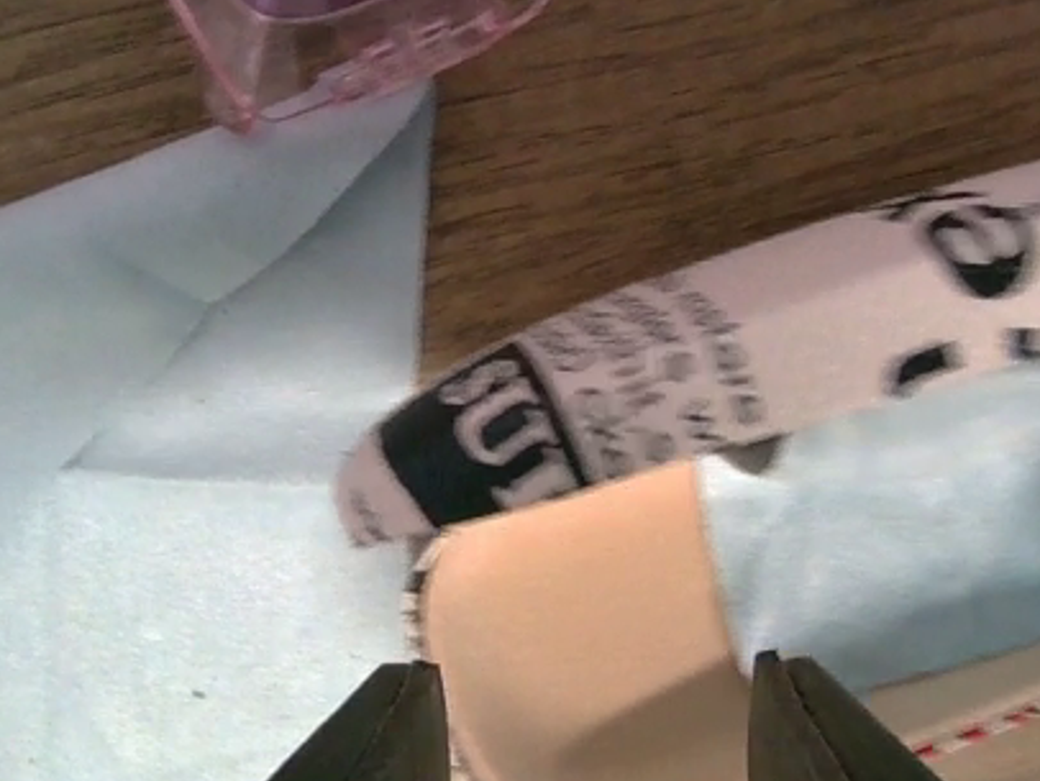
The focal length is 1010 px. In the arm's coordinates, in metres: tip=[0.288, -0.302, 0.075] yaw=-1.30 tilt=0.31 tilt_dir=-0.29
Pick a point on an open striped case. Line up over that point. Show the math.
Open striped case: at (918, 305)
Going straight down, the gripper lands at: (535, 519)
Gap right in the image ≈ 0.026 m
Gap up in the image ≈ 0.040 m
Image right, in the arm's axes = (cos(yaw), sin(yaw)) = (cos(-1.30), sin(-1.30)) = (0.267, -0.964)
Image up, in the arm's axes = (-sin(yaw), cos(yaw)) = (0.964, 0.267)
Move = gap right * image right + gap up * image up = 0.026 * (0.267, -0.964) + 0.040 * (0.964, 0.267) = (0.046, -0.014) m
New position = tip + move = (0.288, -0.302) + (0.046, -0.014) = (0.334, -0.316) m
Length of the move = sqrt(0.046^2 + (-0.014)^2) = 0.048 m
Lined up before moving (within 0.02 m)? 0.048 >= 0.02, so no
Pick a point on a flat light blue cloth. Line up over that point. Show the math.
Flat light blue cloth: at (73, 574)
Going straight down, the gripper lands at: (535, 519)
Gap right in the image ≈ -0.070 m
Gap up in the image ≈ -0.008 m
Image right, in the arm's axes = (cos(yaw), sin(yaw)) = (cos(-1.30), sin(-1.30)) = (0.267, -0.964)
Image up, in the arm's axes = (-sin(yaw), cos(yaw)) = (0.964, 0.267)
Move = gap right * image right + gap up * image up = -0.070 * (0.267, -0.964) + (-0.008) * (0.964, 0.267) = (-0.026, 0.065) m
New position = tip + move = (0.288, -0.302) + (-0.026, 0.065) = (0.262, -0.237) m
Length of the move = sqrt((-0.026)^2 + 0.065^2) = 0.070 m
Lined up before moving (within 0.02 m)? 0.070 >= 0.02, so no
